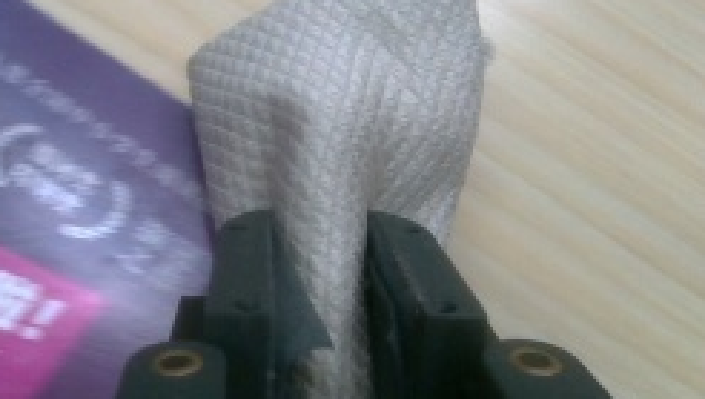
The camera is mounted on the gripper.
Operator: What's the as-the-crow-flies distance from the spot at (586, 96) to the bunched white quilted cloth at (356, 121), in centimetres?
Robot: about 10 centimeters
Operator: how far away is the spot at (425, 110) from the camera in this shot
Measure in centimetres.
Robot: about 10 centimeters
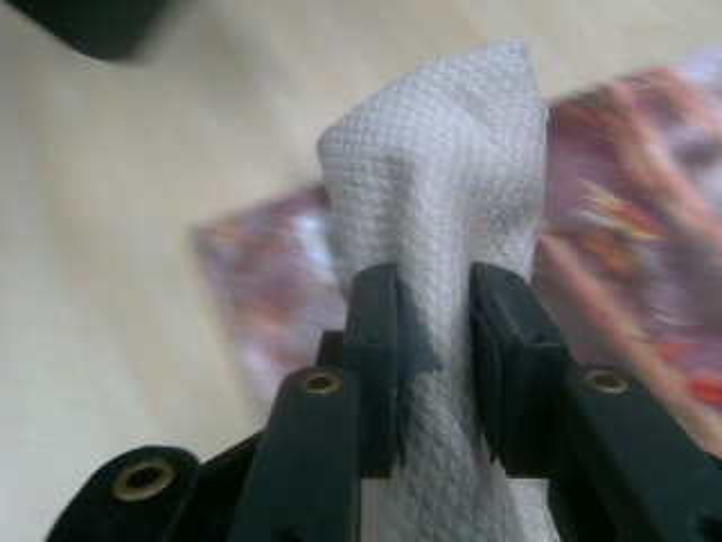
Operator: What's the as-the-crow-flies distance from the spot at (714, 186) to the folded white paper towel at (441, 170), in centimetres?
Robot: about 10 centimeters
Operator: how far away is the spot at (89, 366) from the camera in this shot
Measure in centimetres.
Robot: about 11 centimeters
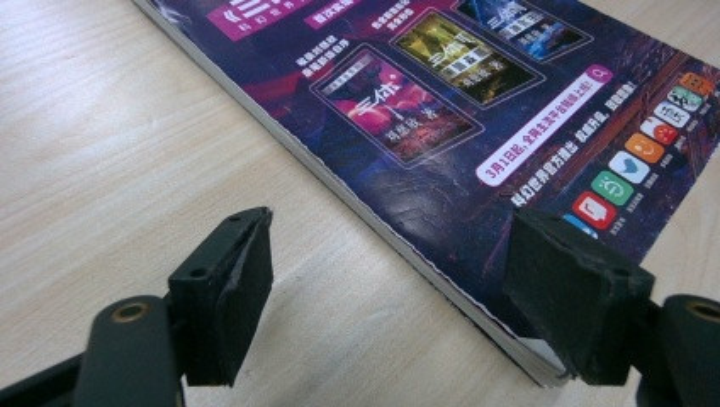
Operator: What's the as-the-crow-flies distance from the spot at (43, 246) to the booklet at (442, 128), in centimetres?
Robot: about 15 centimeters
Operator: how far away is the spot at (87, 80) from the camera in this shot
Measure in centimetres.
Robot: about 16 centimeters
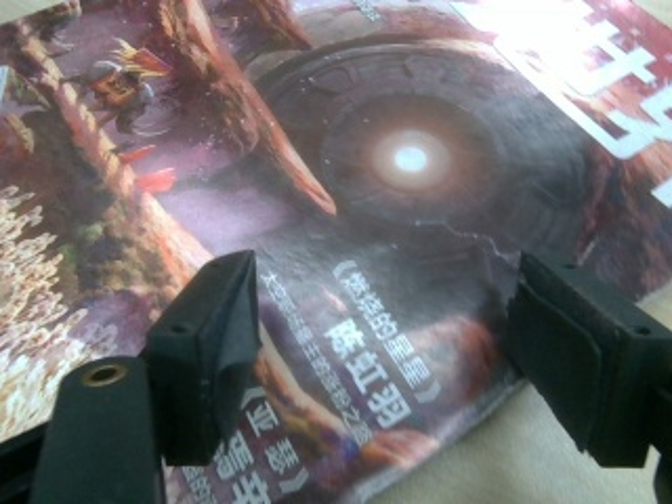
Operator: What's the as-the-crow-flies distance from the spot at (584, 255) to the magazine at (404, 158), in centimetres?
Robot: about 5 centimeters
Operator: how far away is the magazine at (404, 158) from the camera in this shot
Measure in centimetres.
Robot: about 12 centimeters
